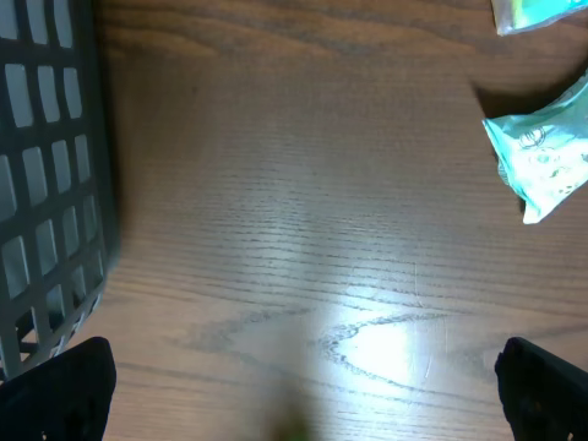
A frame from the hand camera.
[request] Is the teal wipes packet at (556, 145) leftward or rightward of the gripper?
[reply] I'm going with right.
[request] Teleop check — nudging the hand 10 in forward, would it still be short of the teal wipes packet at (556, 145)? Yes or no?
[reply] No
